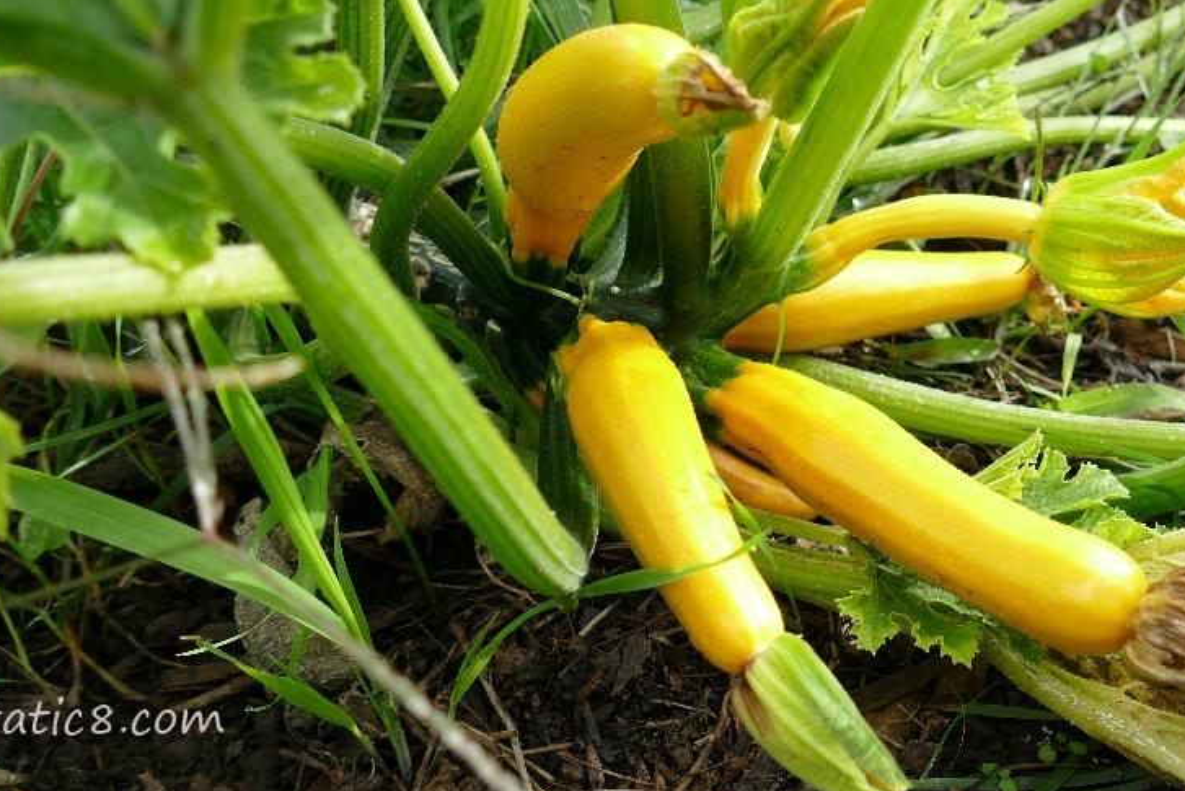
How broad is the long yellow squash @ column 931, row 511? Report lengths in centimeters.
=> 3.1 centimeters wide.
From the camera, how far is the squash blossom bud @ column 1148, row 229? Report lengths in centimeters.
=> Approximately 59.2 centimeters.
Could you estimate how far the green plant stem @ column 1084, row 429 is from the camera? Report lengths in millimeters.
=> Around 651 millimeters.
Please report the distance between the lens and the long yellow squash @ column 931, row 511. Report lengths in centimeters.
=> Roughly 55.3 centimeters.
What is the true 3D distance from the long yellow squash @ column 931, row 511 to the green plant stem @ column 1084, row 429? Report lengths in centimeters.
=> Estimated: 11.4 centimeters.
